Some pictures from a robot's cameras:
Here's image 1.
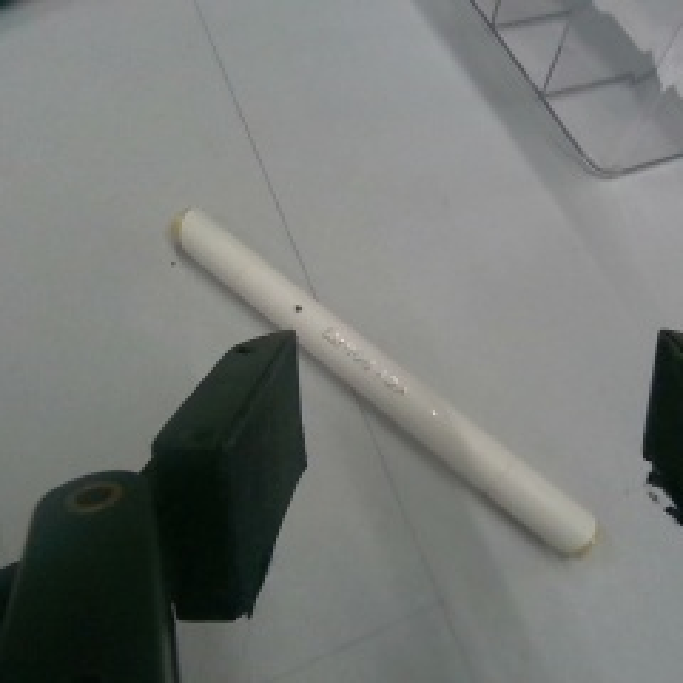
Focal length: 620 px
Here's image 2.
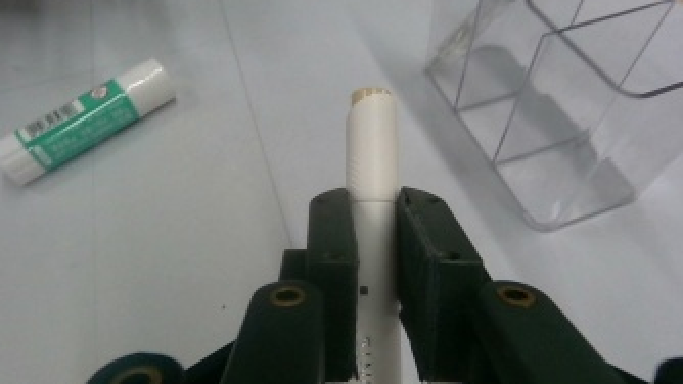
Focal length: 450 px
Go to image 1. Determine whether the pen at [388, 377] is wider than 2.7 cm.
No
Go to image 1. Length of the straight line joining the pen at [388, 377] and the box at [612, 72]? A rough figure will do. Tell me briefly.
12 cm or so.
